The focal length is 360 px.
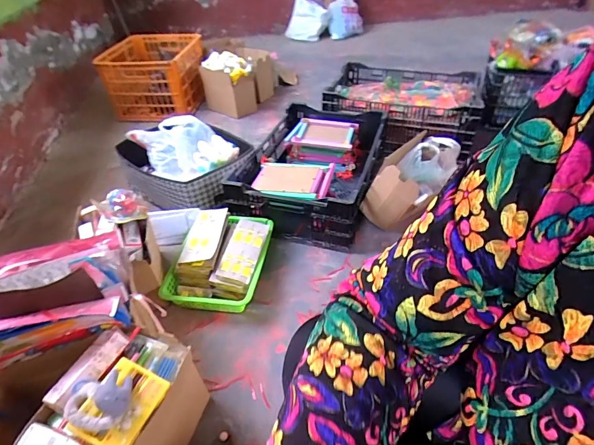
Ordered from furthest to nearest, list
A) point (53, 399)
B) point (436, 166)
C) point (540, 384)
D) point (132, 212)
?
point (436, 166) > point (132, 212) > point (53, 399) > point (540, 384)

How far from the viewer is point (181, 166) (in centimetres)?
130.0

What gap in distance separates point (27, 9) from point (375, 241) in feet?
6.586

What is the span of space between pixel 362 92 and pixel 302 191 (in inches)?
30.10

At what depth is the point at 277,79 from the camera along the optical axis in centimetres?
233.3

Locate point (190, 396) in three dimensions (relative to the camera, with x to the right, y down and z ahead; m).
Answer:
(-0.202, 0.328, 0.688)

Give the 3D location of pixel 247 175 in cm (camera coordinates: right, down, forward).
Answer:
(-16.5, -15.8, 122.5)

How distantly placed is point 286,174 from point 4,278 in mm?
735

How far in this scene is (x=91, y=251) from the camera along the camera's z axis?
0.692m

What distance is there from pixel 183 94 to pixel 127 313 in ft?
5.163

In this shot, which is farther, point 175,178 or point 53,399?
point 175,178

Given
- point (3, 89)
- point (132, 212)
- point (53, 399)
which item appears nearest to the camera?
point (53, 399)

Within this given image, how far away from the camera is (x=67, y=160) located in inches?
66.65

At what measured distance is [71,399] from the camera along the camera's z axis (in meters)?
0.537

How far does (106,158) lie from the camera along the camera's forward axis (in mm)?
1659

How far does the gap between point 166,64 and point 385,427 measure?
201.3 centimetres

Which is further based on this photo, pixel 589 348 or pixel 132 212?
pixel 132 212

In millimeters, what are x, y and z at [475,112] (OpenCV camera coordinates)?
(652, -403, 1316)

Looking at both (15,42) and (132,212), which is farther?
(15,42)

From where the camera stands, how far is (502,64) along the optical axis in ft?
5.030

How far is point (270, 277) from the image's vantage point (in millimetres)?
1059

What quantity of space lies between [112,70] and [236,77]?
663 millimetres

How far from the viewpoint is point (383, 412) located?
26.0 cm
